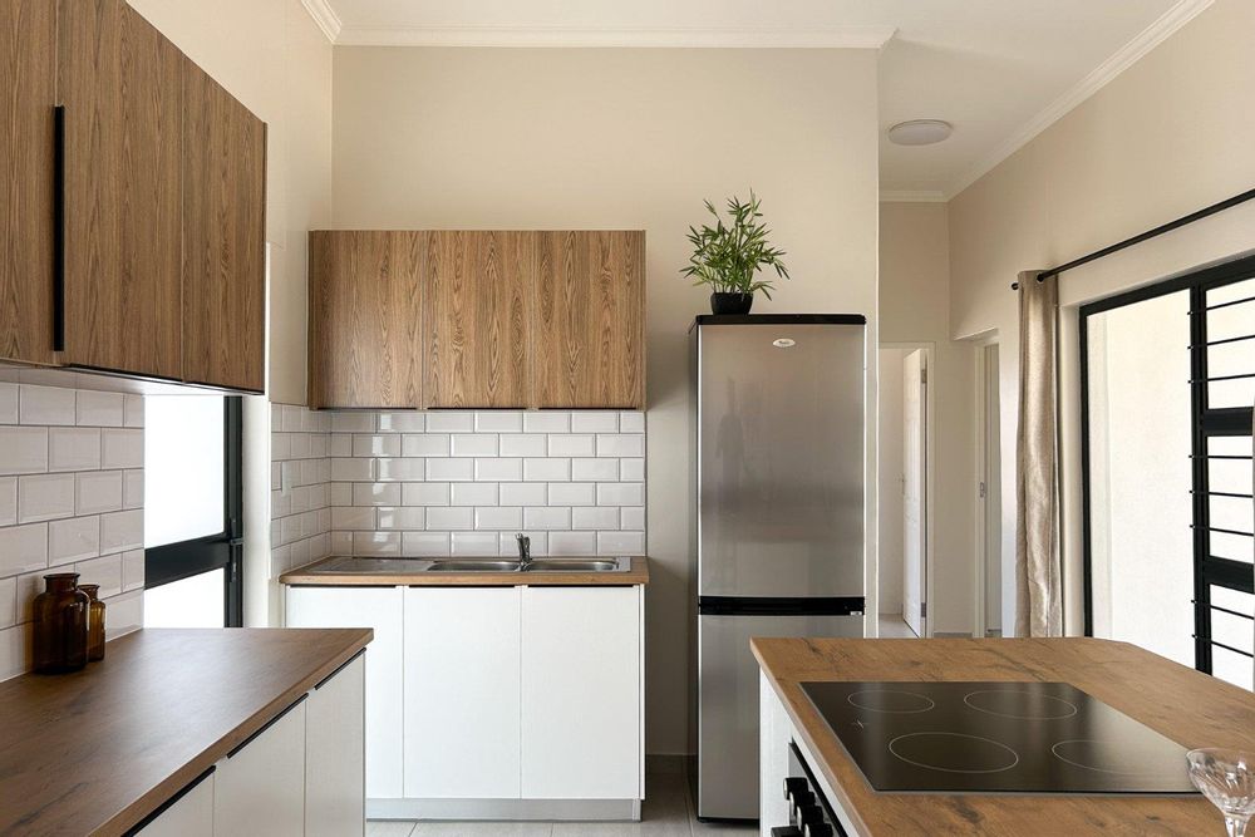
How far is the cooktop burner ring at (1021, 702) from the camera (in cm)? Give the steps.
Edge pixels: (963, 702), (1073, 702)
Physical size ~ 20.5 cm
Apparent size = 1073 - 963 = 110 px
Focal length ~ 890 px
Distance = focal length * physical size / apparent size = 890 * 20.5 / 110 = 165.9 cm
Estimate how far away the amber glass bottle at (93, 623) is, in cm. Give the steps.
Edge pixels: (90, 584), (100, 660)
Physical size ~ 17.2 cm
Apparent size = sqrt((100 - 90)**2 + (660 - 584)**2) = 77 px
Distance = focal length * physical size / apparent size = 890 * 17.2 / 77 = 198.8 cm
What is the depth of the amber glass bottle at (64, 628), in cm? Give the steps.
Edge pixels: (61, 572), (60, 673)
Physical size ~ 21.2 cm
Apparent size = sqrt((61 - 60)**2 + (673 - 572)**2) = 101 px
Distance = focal length * physical size / apparent size = 890 * 21.2 / 101 = 186.8 cm
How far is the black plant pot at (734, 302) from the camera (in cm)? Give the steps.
Edge pixels: (710, 303), (752, 303)
Physical size ~ 16.1 cm
Apparent size = 752 - 710 = 42 px
Distance = focal length * physical size / apparent size = 890 * 16.1 / 42 = 341.2 cm
